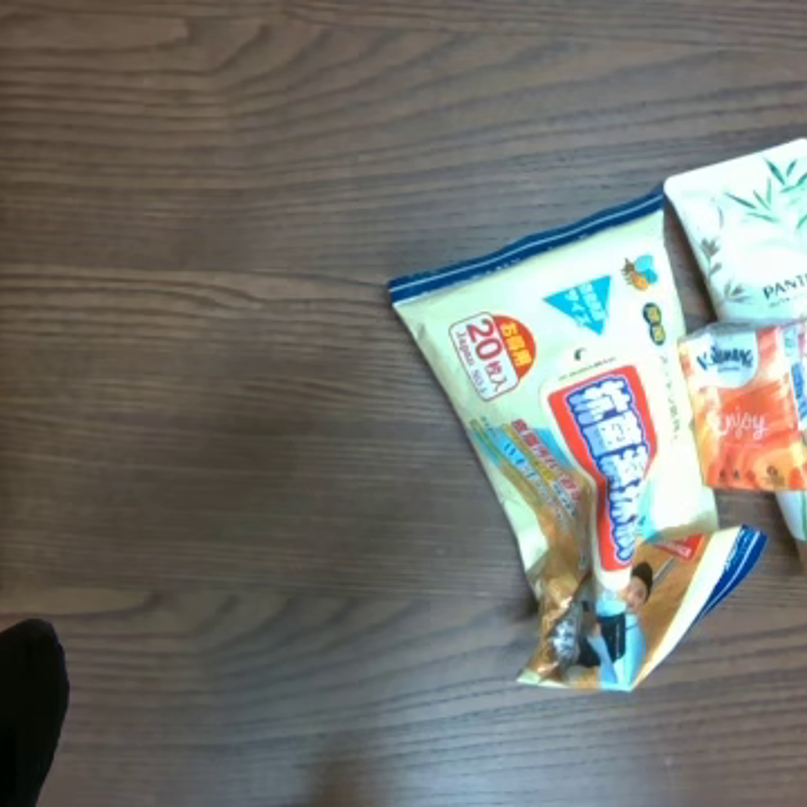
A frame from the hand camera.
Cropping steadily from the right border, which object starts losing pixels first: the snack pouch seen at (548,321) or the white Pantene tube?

the white Pantene tube

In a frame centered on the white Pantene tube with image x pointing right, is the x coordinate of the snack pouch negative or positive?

negative

